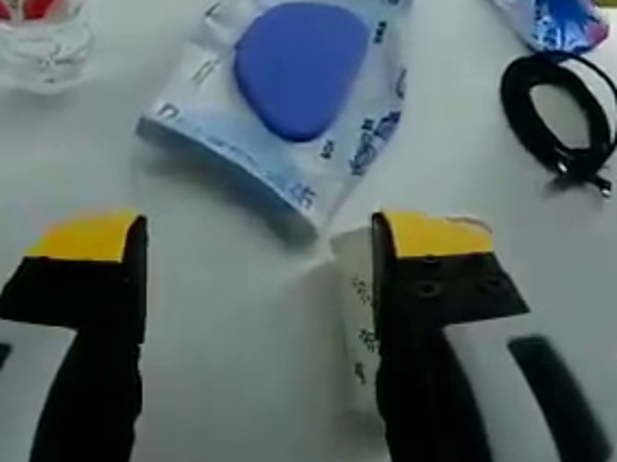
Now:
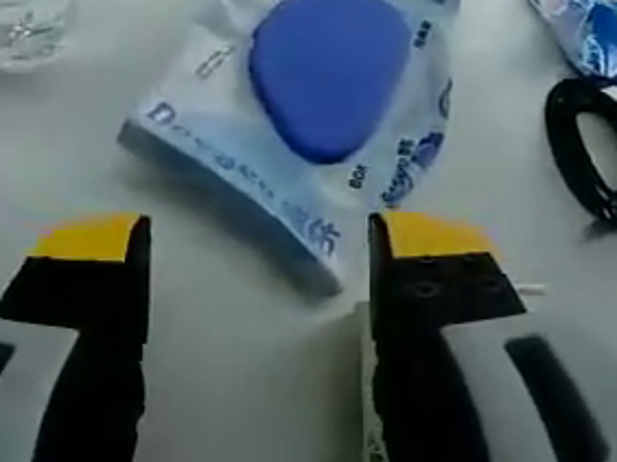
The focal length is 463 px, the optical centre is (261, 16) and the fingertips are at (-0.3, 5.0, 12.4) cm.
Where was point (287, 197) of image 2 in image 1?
[270, 168]
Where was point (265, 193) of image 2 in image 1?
[252, 164]
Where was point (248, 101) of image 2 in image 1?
[235, 98]
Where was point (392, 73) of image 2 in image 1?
[354, 66]
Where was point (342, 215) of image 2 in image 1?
[317, 180]
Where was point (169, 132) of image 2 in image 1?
[174, 123]
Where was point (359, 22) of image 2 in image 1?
[324, 28]
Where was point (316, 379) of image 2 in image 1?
[302, 309]
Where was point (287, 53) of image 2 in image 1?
[265, 59]
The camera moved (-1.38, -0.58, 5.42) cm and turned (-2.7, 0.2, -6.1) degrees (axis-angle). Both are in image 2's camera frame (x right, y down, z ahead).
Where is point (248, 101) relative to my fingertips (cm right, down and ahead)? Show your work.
Same point in image 1: (235, 98)
Lens distortion: small
Corrected for the turn = (235, 98) rotated by (2.7, -0.2, 6.1) degrees = (226, 72)
Parallax in y = 72 - 101 = -29 px
Pixels from centre = 72 - 16 = 56 px
Depth = (focal length * move down - pixels from centre * move ahead) / parallax = (463 * (-0.58) - 56 * 5.42) / (-29) = (-268.54 - 303.52) / (-29) = -572.06 / (-29) = 19.7 cm
Right of the camera = (x - centre x) * depth / focal length = (248 - 261) * 19.7 / 463 = -0.6 cm
Down from the camera = (y - centre y) * depth / focal length = (101 - 16) * 19.7 / 463 = 3.6 cm
Offset = (right, down, depth) - fingertips = (-0.6, 3.6, 19.7) - (-0.3, 5.0, 12.4) = (-0.3, -1.4, 7.3) cm
Between the fingers? no
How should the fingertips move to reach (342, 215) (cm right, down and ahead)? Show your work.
Same point in image 1: (317, 180)
Lens distortion: too large to triangulate
Depth by eye ~ 17.9 cm
Right of the camera ~ 3.4 cm
Down from the camera ~ 8.3 cm
Offset = (right, down, depth) - fingertips = (3.4, 8.3, 17.9) - (-0.3, 5.0, 12.4) = (3.7, 3.3, 5.5) cm
Between the fingers? no
